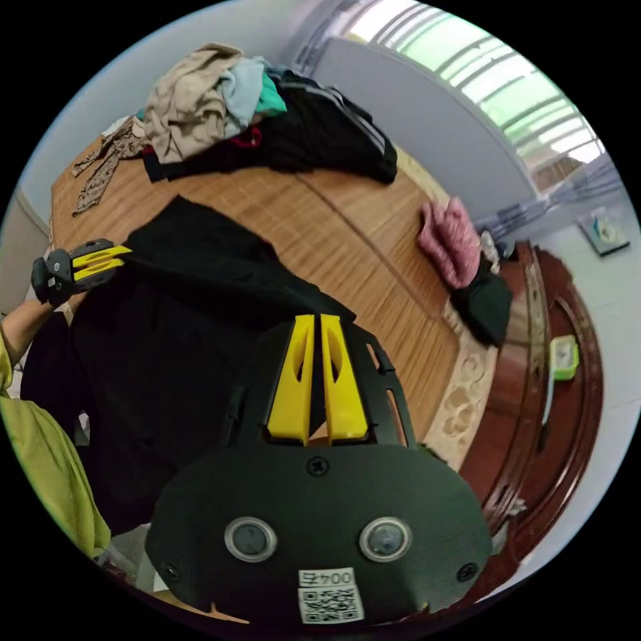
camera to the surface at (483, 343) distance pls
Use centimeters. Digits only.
68.3

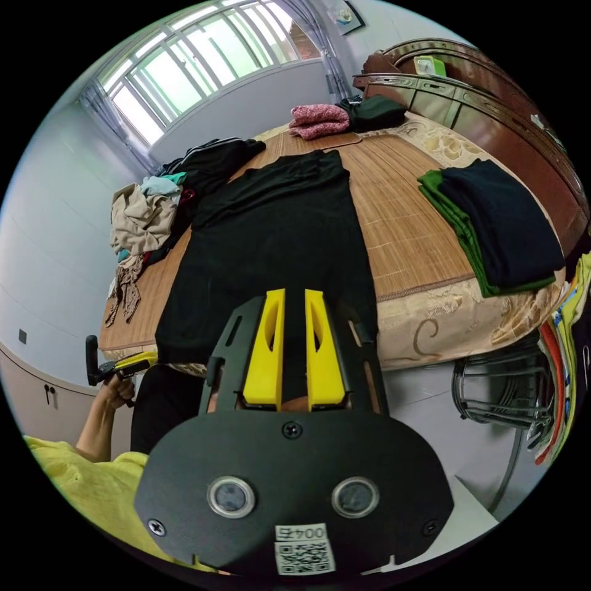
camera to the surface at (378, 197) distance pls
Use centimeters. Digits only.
39.6

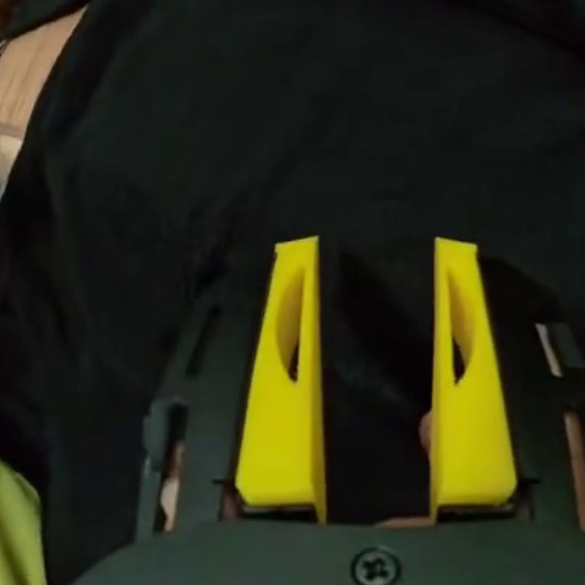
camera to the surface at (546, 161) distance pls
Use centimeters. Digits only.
16.7

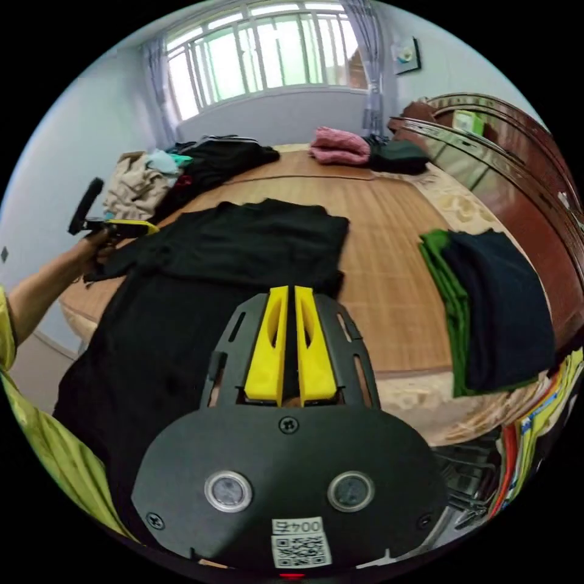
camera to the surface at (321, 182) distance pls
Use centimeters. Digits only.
61.0

